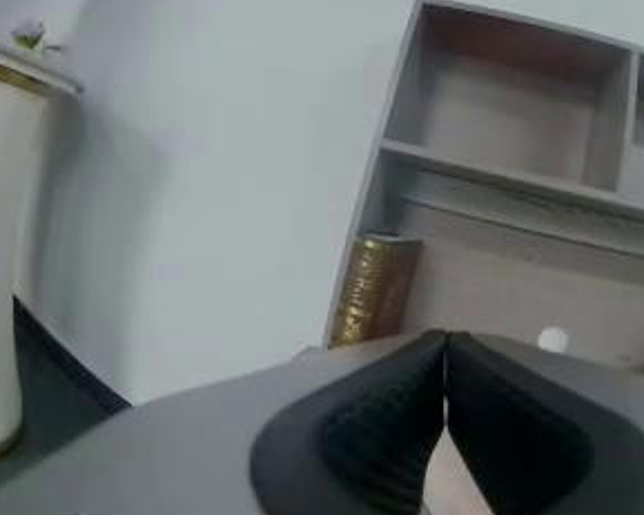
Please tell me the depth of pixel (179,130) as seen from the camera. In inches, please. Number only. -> 27.2
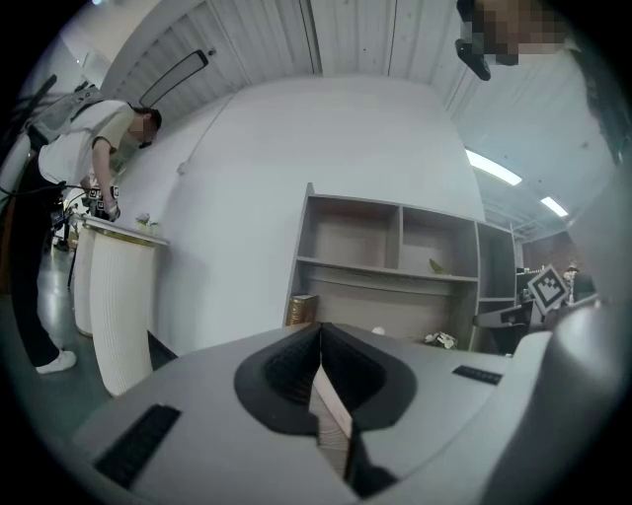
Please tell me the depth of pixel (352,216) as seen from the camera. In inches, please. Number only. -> 22.3
